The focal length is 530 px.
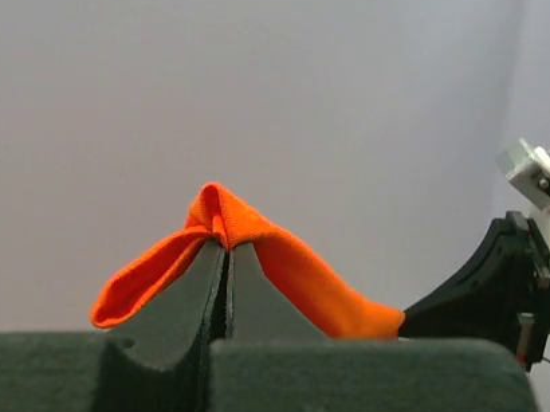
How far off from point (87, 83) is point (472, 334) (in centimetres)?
48.3

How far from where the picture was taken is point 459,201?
98.3cm

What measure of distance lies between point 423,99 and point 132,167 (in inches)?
19.37

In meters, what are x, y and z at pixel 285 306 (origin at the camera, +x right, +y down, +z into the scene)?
(0.002, 0.017, 0.093)

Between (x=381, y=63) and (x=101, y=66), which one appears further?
(x=381, y=63)

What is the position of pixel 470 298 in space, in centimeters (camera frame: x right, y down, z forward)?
(14.0, 6.6, 38.6)

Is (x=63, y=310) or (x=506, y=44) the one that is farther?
(x=506, y=44)

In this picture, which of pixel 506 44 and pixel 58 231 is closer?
pixel 58 231

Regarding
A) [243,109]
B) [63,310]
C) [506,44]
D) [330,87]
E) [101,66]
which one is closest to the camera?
[101,66]

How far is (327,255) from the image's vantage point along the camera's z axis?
0.856 m

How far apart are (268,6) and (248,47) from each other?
6.2 cm

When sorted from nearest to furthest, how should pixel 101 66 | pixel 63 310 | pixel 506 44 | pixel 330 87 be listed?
pixel 101 66
pixel 63 310
pixel 330 87
pixel 506 44

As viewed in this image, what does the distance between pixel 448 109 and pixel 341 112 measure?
0.746 ft

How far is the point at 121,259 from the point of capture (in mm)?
681

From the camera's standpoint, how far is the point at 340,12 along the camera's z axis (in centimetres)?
74.6

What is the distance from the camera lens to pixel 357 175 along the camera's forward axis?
84.2 cm

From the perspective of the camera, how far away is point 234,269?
0.112 metres

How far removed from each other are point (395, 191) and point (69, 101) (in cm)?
54.0

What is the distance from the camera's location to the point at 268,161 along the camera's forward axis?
0.753 metres

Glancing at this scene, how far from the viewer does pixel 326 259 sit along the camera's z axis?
857 millimetres

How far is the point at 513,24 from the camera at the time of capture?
0.926m

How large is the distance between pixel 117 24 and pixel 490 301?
1.616 ft

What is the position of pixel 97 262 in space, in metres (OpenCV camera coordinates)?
(-0.227, 0.072, 0.664)
